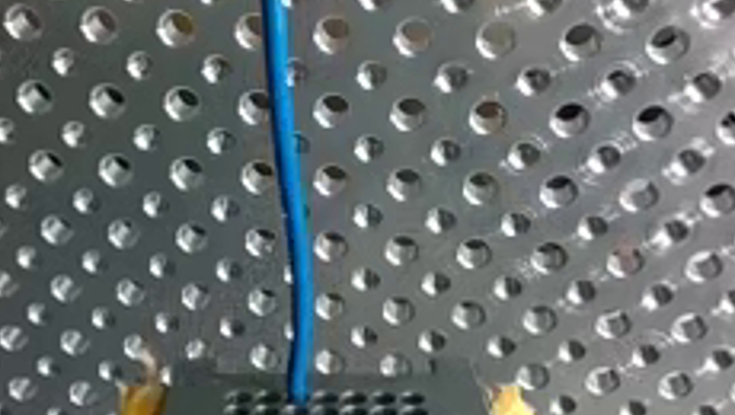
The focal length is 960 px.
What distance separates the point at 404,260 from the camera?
0.27 m

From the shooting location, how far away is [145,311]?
28.5 cm

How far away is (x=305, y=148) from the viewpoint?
259 mm

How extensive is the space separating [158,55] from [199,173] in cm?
3.5

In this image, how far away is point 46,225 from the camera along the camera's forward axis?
275 millimetres

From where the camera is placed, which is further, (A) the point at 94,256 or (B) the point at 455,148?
(A) the point at 94,256

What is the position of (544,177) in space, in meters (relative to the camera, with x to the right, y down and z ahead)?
(0.046, -0.008, 0.256)

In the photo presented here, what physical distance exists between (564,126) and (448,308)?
0.06 m

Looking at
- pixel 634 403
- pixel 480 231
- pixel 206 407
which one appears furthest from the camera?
pixel 634 403

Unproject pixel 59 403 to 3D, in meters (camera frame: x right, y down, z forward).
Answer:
(-0.100, 0.064, 0.303)

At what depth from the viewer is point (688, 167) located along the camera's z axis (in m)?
0.25

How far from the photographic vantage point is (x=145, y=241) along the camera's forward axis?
10.77 inches

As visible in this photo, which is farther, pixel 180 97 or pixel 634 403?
pixel 634 403

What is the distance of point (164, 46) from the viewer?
247 mm

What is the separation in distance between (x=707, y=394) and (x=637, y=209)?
0.07 meters

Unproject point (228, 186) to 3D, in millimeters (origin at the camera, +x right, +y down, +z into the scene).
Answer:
(-38, -6, 264)

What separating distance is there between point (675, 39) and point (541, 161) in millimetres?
42

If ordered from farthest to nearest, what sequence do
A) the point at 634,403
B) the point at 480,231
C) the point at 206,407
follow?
1. the point at 634,403
2. the point at 480,231
3. the point at 206,407

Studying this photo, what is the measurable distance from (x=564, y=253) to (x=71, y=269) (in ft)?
0.47

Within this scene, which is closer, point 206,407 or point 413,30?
point 206,407

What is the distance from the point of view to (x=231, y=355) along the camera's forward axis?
290 millimetres

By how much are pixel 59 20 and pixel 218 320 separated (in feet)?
0.32

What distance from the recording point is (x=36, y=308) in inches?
11.41
